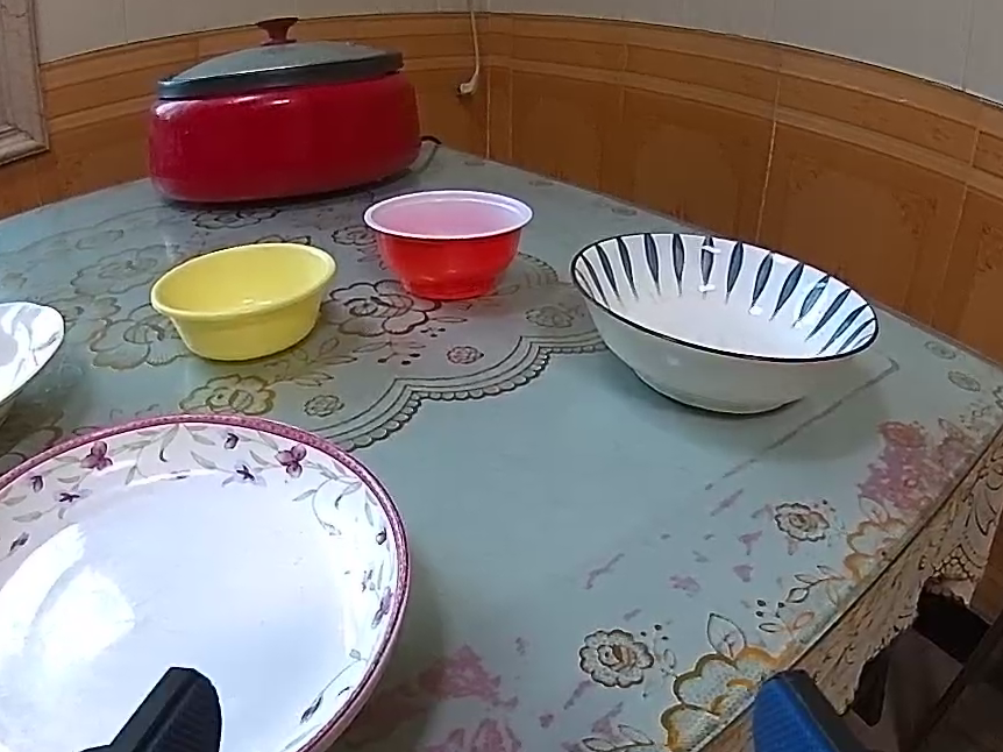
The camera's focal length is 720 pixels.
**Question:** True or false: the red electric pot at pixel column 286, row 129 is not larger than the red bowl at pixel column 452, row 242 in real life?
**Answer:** False

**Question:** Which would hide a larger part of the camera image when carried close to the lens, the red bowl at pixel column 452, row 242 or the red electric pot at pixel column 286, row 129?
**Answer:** The red electric pot

